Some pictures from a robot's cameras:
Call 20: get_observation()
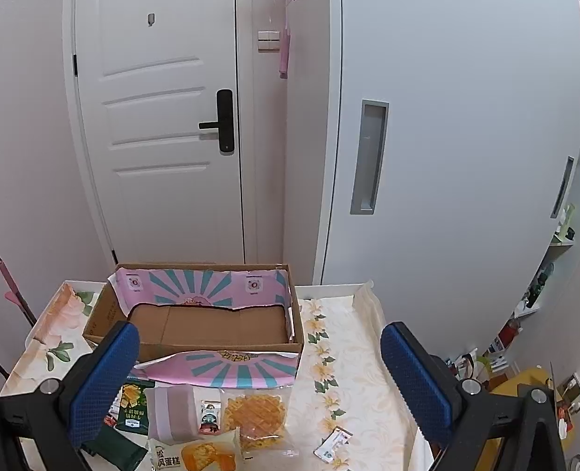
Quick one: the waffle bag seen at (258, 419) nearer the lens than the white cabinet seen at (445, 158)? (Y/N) Y
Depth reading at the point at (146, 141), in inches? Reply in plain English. Around 43.8 inches.
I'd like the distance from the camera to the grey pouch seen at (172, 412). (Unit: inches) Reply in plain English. I'd say 11.8 inches.
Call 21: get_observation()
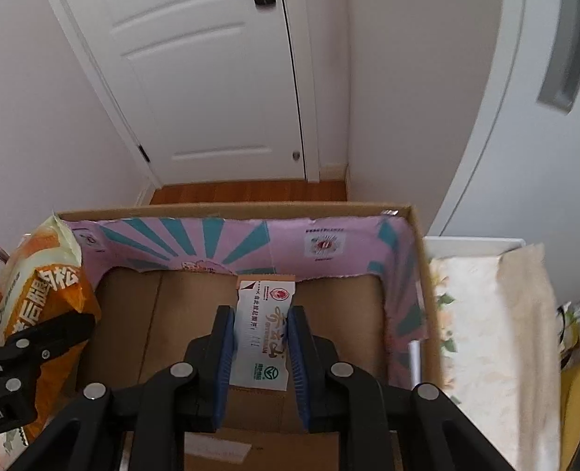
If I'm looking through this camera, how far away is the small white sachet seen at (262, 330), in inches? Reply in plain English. Its depth is about 4.7 inches.
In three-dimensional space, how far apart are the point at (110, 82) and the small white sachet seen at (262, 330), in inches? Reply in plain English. Best guess: 47.9 inches.
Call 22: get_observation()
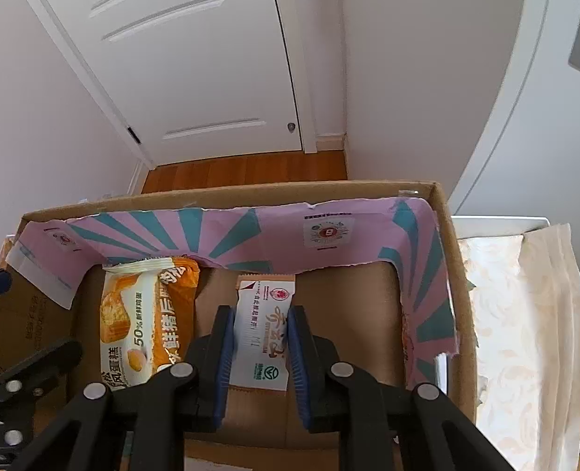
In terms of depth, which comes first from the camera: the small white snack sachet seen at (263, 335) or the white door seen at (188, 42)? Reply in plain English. Looks like the small white snack sachet.
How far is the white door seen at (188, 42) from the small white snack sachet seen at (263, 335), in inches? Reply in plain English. My estimate is 39.5 inches.
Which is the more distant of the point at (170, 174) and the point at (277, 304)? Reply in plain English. The point at (170, 174), I'd say.
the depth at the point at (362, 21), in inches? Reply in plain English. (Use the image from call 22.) 18.4 inches or so.
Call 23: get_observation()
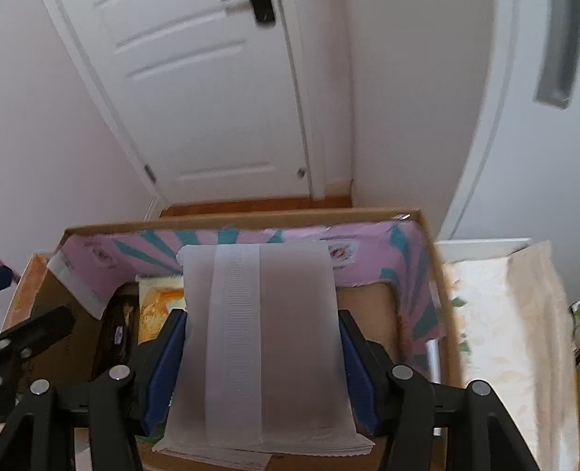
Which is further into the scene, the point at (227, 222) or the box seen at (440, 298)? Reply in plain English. The point at (227, 222) is further.
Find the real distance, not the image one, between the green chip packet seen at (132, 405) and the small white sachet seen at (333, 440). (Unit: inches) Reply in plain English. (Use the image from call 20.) Close to 11.3 inches.
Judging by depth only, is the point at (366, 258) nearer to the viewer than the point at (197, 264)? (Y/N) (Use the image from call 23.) N
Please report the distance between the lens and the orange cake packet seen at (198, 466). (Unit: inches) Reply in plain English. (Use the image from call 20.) Close to 9.1 inches.
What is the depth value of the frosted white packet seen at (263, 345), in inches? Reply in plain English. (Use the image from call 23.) It's about 3.6 inches away.
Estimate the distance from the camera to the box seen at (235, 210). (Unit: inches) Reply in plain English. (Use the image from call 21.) I'd estimate 7.4 inches.
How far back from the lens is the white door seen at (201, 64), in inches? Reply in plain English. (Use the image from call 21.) I'd say 33.5 inches.
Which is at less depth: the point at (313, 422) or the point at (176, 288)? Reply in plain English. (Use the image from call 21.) The point at (313, 422) is closest.
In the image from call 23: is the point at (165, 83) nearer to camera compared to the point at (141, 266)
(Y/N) N
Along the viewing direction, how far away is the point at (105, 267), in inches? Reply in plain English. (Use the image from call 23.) 10.0 inches or so.
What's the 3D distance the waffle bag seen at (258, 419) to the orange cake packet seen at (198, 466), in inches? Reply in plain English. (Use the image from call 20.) That's roughly 4.2 inches.
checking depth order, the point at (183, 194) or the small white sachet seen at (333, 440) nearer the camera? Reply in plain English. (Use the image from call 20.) I'd say the small white sachet seen at (333, 440).
